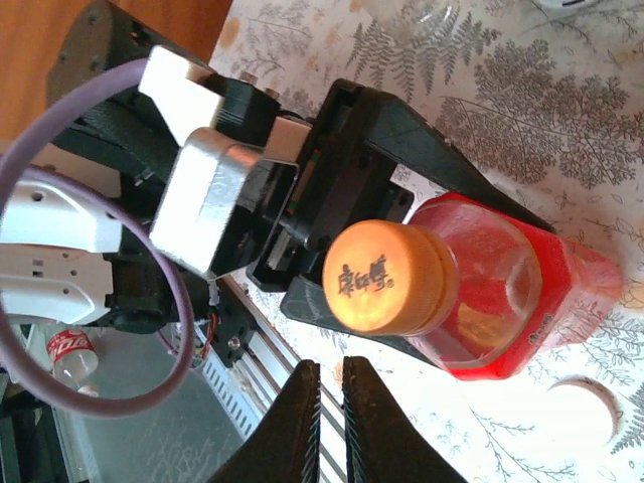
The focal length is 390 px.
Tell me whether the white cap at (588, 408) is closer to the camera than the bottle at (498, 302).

no

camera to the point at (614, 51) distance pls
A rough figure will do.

26 centimeters, roughly.

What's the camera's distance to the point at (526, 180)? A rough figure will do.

I'd estimate 28 centimeters.

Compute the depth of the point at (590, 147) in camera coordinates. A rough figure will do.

Depth: 26 centimeters.

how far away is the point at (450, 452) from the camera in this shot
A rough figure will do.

It's roughly 30 centimeters from the lens.

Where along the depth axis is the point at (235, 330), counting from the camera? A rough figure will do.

The camera is 46 centimeters from the point at (235, 330).

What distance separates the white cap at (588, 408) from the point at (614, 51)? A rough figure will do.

I'd say 23 centimeters.

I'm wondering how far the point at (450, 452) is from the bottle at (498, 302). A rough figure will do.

Close to 23 centimeters.

